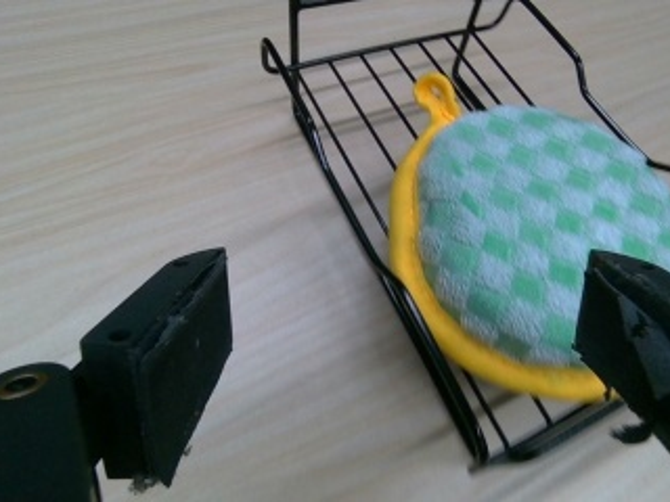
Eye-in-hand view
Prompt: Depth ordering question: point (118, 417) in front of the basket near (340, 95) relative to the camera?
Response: yes

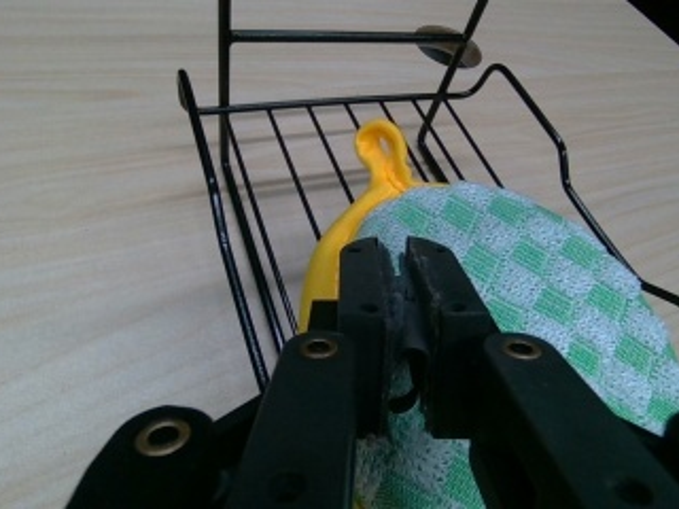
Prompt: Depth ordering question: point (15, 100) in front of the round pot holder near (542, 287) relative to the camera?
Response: no

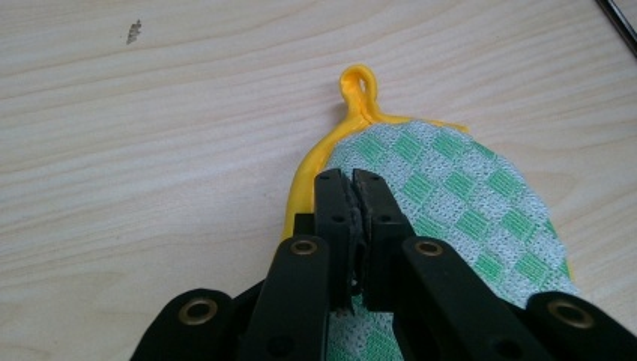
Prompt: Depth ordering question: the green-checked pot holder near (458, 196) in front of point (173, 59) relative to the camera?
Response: yes

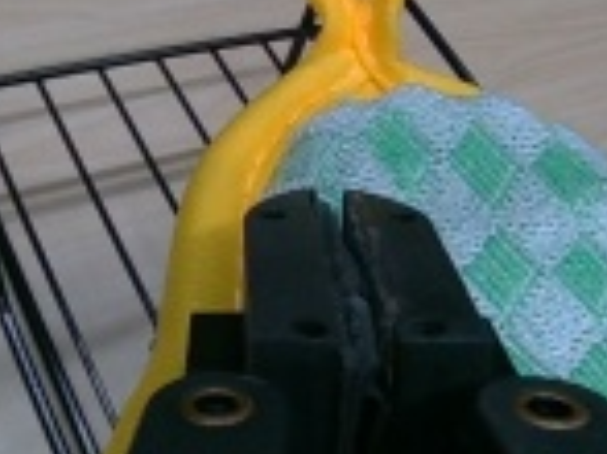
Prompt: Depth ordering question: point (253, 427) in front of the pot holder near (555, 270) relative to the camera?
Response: yes

